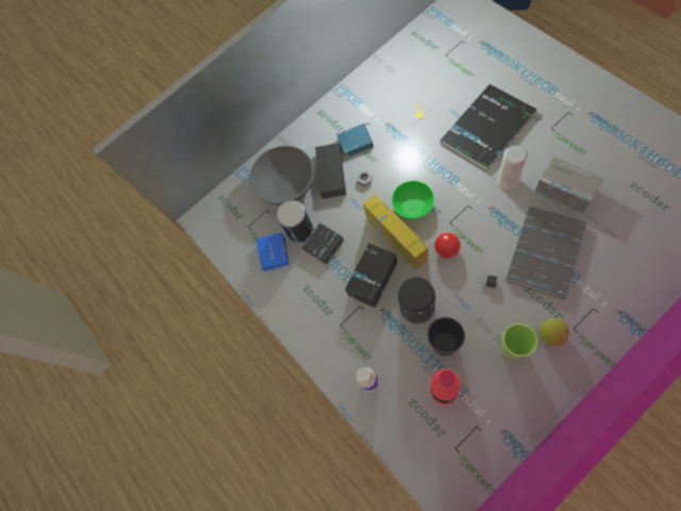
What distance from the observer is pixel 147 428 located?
2036 millimetres

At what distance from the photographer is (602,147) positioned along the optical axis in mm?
1312

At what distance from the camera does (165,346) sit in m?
2.150

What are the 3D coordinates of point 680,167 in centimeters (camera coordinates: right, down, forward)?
(84.7, -21.9, 125.9)

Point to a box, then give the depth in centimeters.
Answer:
(396,231), 122.4 centimeters

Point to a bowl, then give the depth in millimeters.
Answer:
(413, 199), 1342 millimeters

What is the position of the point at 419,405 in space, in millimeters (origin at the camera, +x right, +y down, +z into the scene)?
(182, 343, 1158)

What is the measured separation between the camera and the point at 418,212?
1.326 m

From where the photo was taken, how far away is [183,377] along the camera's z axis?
208.8cm

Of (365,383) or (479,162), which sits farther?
(479,162)

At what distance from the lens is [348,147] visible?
1403 millimetres

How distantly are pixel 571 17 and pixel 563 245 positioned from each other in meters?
1.735

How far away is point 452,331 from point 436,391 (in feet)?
0.645

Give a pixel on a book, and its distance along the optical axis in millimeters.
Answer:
(488,127), 1365 millimeters

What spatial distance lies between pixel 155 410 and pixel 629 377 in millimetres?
1768

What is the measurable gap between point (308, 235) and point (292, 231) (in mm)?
65

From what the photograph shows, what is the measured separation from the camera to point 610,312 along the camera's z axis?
1163 millimetres

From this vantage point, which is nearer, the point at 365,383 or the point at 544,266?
the point at 365,383

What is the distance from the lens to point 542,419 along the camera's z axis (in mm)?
1106

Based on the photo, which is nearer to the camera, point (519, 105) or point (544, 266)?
point (544, 266)
